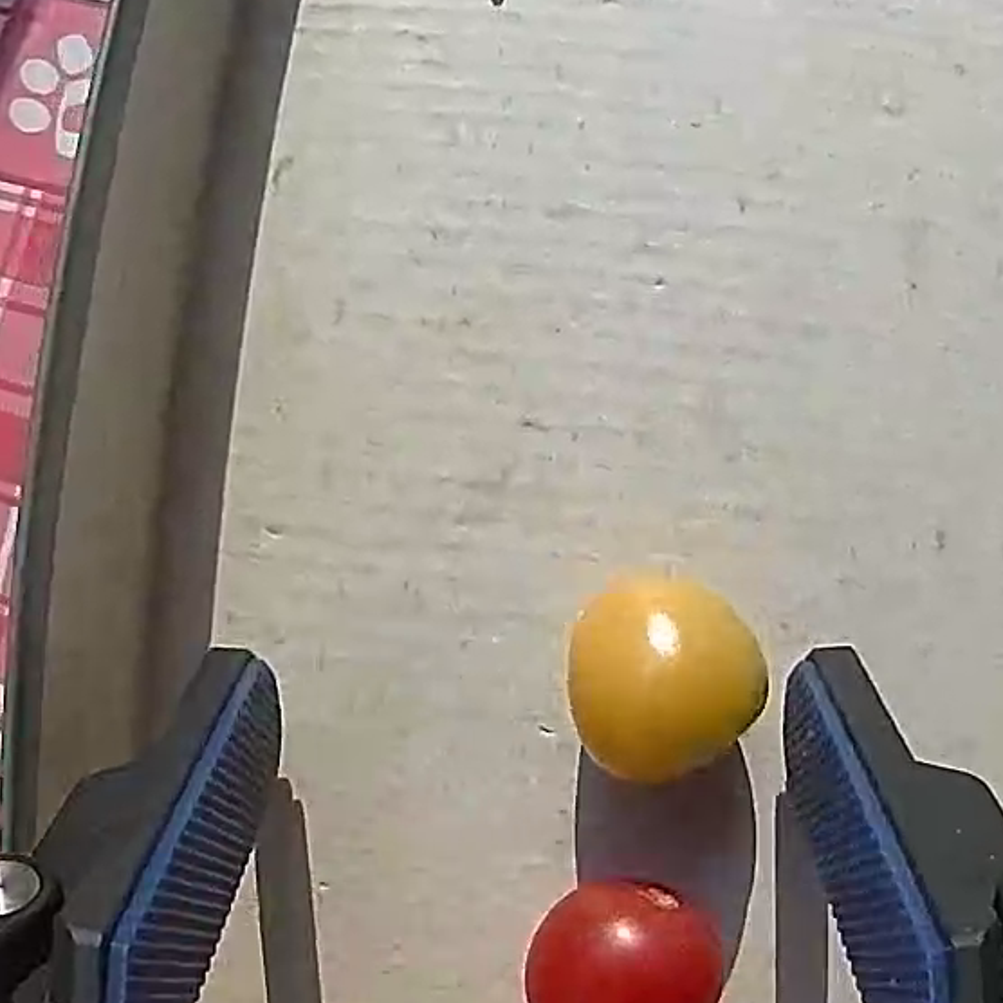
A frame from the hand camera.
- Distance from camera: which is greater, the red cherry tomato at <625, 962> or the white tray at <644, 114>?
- the white tray
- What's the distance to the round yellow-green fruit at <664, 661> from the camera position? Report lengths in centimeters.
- around 11.2 cm
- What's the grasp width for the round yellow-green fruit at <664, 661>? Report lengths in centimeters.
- around 2.1 cm
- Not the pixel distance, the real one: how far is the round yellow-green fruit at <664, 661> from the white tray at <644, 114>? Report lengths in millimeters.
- around 68 mm
